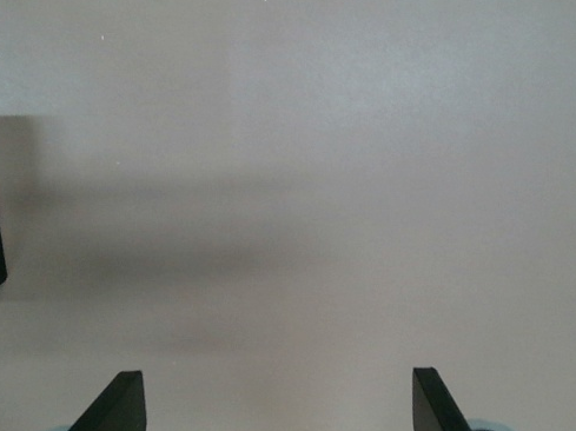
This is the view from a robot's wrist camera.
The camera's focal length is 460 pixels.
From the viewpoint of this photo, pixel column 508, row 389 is 649 millimeters away.
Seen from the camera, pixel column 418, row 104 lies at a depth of 573 millimeters.
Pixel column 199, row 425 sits 684 millimeters from the camera.
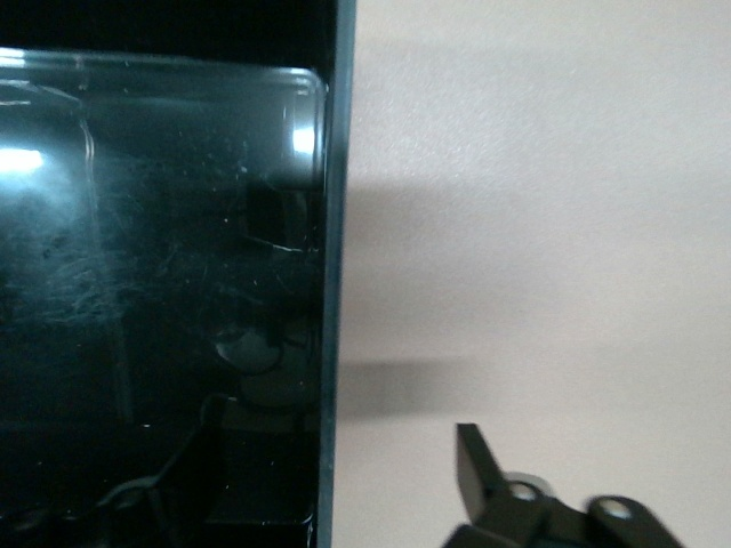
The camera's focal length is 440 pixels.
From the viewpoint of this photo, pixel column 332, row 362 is 123 millimeters away.
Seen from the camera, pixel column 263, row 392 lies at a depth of 205 millimeters.
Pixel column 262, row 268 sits 193 millimeters from the camera.
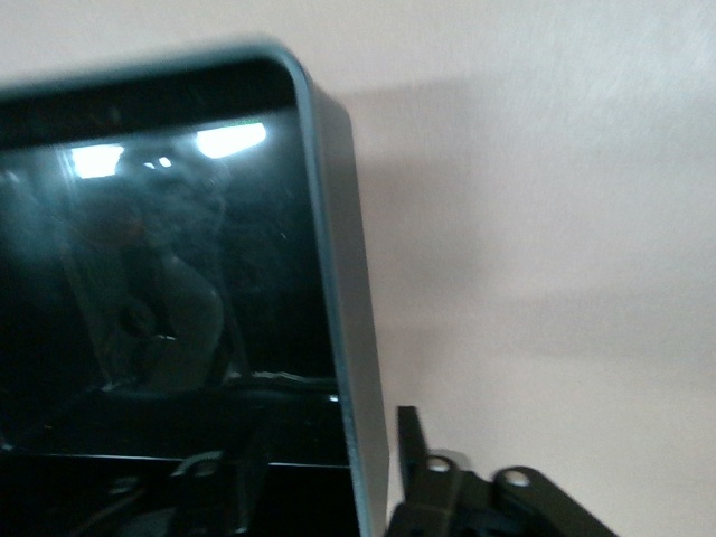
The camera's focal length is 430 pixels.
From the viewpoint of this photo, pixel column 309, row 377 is 249 millimeters away.
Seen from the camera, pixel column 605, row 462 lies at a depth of 248 millimeters.
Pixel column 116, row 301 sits 255 millimeters from the camera.
